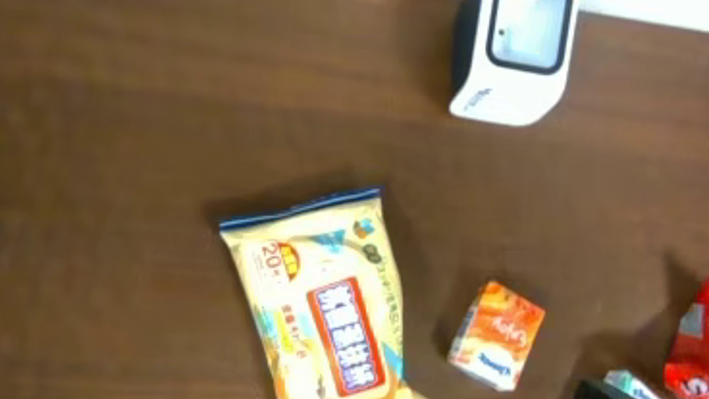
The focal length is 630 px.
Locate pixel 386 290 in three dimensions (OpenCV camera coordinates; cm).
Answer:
(2.3, 7.0, 49.3)

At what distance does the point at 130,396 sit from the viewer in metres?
0.459

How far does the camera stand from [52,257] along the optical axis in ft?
1.533

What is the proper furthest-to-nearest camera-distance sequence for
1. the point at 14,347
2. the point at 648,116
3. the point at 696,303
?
the point at 648,116 > the point at 696,303 > the point at 14,347

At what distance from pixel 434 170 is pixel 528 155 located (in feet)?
0.328

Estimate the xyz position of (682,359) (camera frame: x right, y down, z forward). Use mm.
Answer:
(292, 144, 606)

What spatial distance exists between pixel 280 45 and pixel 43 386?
1.162 feet

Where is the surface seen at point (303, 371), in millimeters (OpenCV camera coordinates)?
(-40, 130, 473)

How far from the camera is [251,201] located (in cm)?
52.9

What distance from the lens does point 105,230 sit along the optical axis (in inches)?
19.09

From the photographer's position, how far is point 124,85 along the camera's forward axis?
52.1cm

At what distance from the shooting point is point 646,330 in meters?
0.614

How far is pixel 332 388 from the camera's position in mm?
470

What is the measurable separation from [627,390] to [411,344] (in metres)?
0.194

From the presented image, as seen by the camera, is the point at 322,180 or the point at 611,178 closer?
the point at 322,180

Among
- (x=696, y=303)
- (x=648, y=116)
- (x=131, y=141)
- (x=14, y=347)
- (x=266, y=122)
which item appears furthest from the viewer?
(x=648, y=116)

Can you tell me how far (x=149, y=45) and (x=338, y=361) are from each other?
31.6 cm

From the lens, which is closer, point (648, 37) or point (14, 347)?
point (14, 347)

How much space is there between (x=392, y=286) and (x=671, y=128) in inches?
14.80

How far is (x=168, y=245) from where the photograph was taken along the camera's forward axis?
0.498m

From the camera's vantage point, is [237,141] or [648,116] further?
[648,116]

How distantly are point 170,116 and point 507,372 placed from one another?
354 mm

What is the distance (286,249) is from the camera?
1.632ft
